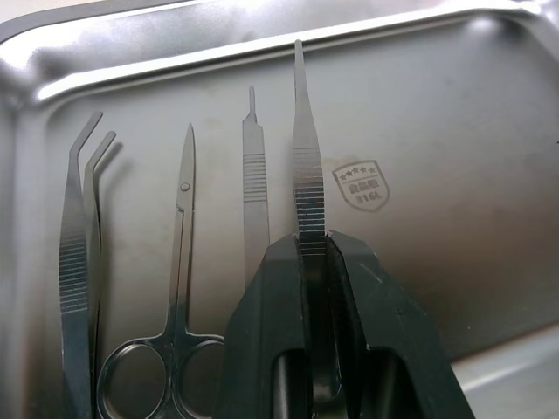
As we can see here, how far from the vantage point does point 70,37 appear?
0.455ft

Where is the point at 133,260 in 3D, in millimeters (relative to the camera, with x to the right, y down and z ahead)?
(-48, 16, 112)

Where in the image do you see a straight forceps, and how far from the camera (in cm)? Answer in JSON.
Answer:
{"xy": [307, 148], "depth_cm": 12.1}

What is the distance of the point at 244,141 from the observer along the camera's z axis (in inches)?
4.98

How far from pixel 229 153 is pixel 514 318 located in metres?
0.105

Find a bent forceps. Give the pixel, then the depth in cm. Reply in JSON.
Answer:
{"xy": [79, 263], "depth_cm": 10.5}

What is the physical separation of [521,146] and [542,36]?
0.235ft

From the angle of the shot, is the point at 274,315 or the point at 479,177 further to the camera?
the point at 479,177

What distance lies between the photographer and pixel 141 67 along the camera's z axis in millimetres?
139

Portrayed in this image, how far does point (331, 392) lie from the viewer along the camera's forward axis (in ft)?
0.273

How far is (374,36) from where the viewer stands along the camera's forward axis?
15.7 centimetres

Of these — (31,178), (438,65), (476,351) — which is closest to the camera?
(476,351)

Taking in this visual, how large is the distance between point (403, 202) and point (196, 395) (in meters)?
0.089

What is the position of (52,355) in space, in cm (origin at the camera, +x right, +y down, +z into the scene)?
(-6.0, 3.9, 9.1)

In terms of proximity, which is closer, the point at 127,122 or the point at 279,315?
the point at 279,315

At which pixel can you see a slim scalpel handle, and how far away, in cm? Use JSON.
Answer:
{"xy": [256, 183], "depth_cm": 11.7}

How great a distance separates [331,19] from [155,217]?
11.5 cm

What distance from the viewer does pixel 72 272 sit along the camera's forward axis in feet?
0.341

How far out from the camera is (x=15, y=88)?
0.447 ft

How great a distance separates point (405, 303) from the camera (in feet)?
0.218
